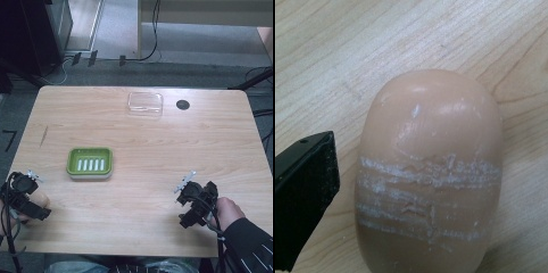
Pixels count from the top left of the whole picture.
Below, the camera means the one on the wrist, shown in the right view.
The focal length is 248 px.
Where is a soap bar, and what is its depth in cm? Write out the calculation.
Location: (430, 171)
Edge pixels: (357, 171), (502, 171)
Apparent size = 502 - 357 = 145 px
Physical size ≈ 4.7 cm
Depth = focal length · physical size / apparent size = 248 · 4.7 / 145 = 8.0 cm
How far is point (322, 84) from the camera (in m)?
0.113
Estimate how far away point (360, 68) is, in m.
0.111
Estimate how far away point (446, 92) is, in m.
0.089
